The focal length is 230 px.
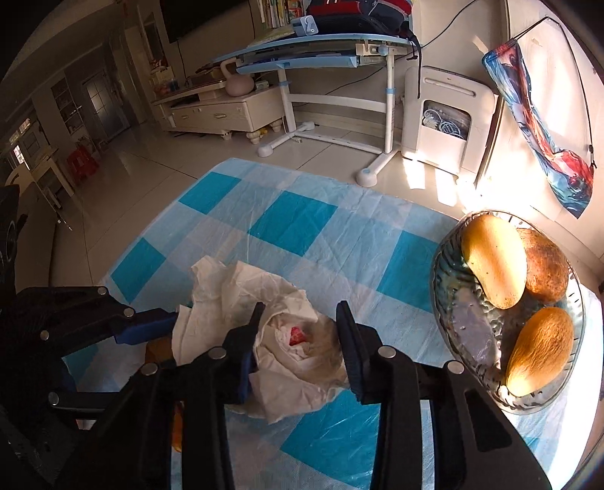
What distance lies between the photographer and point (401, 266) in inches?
5.69

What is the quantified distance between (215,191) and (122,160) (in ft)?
9.016

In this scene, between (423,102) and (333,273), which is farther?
(423,102)

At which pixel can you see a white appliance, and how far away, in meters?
(445, 120), 0.652 meters

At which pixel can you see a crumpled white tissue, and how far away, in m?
[286, 340], 0.097 m

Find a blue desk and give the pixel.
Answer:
[320,52]

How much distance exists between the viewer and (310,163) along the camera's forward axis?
1.030 m

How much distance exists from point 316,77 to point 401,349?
4.507 ft

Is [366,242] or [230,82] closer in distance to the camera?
[366,242]

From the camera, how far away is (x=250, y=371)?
0.072 m

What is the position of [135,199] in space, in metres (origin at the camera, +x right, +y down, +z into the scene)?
(-1.062, -0.337, 1.177)

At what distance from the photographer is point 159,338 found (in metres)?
0.121

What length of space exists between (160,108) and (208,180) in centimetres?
228.3

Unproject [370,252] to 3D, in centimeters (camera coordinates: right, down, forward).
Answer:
(4.7, 0.0, 15.5)

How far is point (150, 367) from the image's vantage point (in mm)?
61

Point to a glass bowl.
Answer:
[464, 331]

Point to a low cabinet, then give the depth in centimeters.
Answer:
[219, 114], 118.0 centimeters

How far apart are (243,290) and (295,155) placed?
1115 mm

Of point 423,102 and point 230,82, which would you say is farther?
point 230,82

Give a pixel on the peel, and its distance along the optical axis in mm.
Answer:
(158, 351), 113 mm

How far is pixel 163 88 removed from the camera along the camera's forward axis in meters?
1.541

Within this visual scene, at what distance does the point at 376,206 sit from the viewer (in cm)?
18.0

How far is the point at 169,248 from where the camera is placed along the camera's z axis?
0.186 metres
